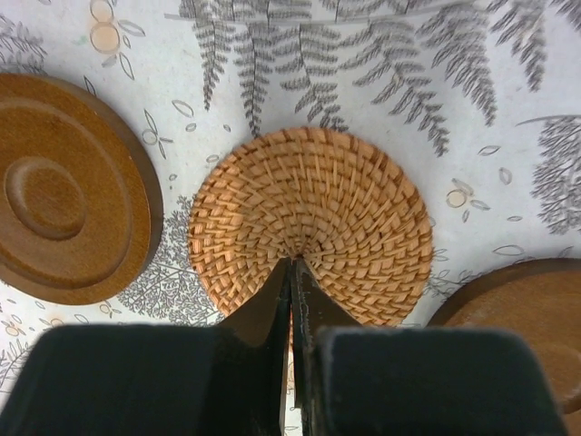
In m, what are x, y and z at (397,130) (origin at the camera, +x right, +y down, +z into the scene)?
(0.040, -0.035, 0.137)

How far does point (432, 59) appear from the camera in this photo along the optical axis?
127mm

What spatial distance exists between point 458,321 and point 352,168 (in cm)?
7.8

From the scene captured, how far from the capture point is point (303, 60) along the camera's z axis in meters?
0.13

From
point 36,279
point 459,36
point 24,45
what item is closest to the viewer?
point 459,36

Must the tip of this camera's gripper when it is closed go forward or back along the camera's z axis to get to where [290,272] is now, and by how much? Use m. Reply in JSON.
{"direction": "back", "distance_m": 0.024}

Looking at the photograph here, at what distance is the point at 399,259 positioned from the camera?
0.15 meters

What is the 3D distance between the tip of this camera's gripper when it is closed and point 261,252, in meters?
0.02

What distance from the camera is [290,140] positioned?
0.14 meters

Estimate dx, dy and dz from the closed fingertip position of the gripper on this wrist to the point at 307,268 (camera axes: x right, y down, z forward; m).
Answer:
(0.006, -0.002, -0.022)

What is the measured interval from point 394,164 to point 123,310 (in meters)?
0.16

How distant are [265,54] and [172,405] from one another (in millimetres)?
132

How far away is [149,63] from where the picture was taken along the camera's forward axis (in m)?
0.14

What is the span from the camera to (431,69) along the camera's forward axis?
12.8cm

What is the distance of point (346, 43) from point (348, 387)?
12.8 centimetres

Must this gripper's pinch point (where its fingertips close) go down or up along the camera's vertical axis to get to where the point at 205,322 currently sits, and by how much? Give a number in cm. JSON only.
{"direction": "down", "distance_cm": 3.3}

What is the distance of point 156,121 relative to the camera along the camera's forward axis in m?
0.15

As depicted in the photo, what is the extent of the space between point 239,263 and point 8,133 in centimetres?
11.5

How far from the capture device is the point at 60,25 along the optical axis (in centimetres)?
14.3

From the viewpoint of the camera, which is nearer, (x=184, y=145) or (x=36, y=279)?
(x=184, y=145)

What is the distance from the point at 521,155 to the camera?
5.21 inches

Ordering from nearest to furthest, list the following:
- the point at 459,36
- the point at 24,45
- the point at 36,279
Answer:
the point at 459,36 < the point at 24,45 < the point at 36,279

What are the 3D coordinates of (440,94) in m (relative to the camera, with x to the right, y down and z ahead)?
(0.054, -0.047, 0.130)

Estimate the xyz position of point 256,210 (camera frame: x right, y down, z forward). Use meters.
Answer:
(-0.016, -0.005, 0.152)

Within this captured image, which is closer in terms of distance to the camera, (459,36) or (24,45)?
(459,36)

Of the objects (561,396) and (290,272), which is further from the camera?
(561,396)

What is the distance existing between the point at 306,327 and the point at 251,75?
102mm
